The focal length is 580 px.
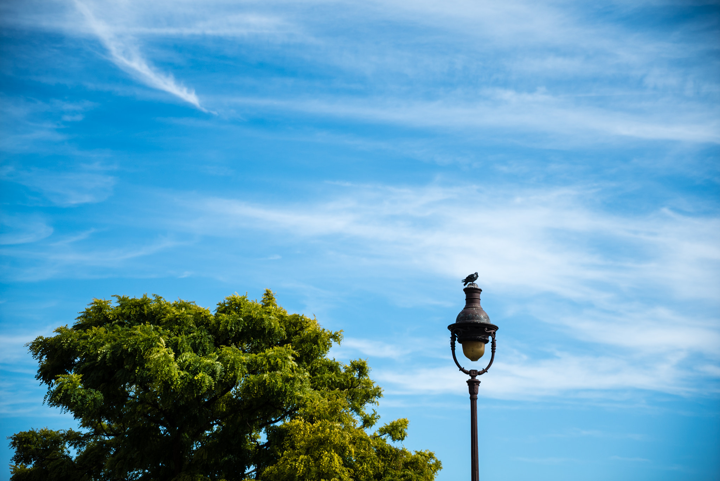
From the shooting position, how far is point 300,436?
22.6 metres

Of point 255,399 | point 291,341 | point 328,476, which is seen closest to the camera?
point 328,476

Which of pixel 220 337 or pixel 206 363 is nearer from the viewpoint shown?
pixel 206 363

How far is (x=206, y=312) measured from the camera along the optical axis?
29.8 m

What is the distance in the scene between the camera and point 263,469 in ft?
84.8

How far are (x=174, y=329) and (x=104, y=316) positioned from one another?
15.2 feet

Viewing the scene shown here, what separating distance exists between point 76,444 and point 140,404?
531 inches

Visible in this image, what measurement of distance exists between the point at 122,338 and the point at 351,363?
14376 millimetres

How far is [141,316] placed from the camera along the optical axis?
98.9ft

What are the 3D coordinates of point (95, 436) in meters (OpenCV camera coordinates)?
(-15.64, 11.61, 34.22)

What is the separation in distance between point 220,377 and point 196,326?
4.94 metres

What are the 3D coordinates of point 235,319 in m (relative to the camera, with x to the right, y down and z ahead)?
(-6.14, 3.91, 28.58)

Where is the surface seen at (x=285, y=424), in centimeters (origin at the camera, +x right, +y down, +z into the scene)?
(-310, 771, 2428)

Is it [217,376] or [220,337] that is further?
[220,337]

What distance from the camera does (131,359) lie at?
24.8 m

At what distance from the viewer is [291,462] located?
22047 mm

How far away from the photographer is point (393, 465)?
29.5 m

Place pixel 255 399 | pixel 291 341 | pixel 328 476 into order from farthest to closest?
pixel 291 341
pixel 255 399
pixel 328 476

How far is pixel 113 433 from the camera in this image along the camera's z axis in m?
33.2

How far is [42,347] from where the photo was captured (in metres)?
28.1

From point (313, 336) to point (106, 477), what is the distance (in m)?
12.6

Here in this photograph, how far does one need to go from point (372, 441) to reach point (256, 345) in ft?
24.6

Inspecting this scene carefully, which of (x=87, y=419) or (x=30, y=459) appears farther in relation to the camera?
(x=30, y=459)
